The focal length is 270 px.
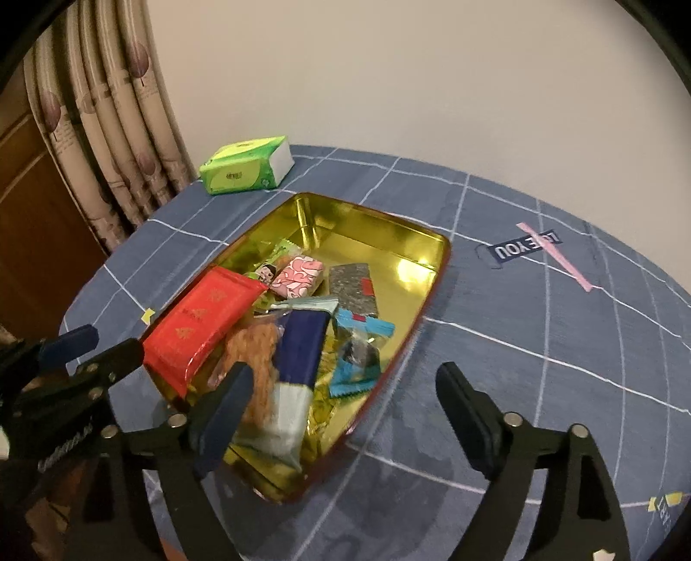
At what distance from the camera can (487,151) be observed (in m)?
0.34

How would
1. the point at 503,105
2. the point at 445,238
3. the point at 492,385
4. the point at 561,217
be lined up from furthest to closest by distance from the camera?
the point at 561,217, the point at 503,105, the point at 445,238, the point at 492,385

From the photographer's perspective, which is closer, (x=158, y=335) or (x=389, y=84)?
(x=158, y=335)

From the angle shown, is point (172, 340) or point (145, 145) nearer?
point (172, 340)

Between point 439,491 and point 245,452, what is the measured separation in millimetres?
141

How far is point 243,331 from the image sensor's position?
174 mm

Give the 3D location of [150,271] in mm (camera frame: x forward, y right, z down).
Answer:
(293, -267, -30)

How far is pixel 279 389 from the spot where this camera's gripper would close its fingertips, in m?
0.06

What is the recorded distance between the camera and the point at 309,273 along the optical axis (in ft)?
0.77

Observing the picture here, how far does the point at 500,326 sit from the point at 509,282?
60 mm

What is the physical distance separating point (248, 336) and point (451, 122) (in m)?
0.41

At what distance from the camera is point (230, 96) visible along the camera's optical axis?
18.35 inches

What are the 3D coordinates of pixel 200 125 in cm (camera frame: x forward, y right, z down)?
(57.5, -42.1, -48.6)

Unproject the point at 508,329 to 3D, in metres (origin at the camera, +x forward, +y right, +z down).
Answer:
(0.209, 0.149, 0.033)

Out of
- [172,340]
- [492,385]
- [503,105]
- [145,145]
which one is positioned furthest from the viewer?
[145,145]

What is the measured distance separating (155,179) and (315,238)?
743mm

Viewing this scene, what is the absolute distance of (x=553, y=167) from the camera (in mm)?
288

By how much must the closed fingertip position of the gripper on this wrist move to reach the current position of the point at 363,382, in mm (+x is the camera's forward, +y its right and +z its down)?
(49, 12, 26)

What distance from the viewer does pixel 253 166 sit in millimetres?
348

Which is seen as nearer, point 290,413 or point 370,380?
point 290,413

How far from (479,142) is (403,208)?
190 mm

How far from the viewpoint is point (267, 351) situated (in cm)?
16.3

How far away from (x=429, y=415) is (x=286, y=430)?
0.337 feet

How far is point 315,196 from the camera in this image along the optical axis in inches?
10.66

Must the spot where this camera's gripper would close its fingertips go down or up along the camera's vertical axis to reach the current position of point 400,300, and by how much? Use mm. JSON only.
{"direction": "up", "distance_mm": 30}

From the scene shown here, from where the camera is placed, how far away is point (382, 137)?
0.41 metres

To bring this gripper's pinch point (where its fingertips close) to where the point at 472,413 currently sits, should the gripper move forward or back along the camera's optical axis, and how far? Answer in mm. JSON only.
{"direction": "back", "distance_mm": 58}
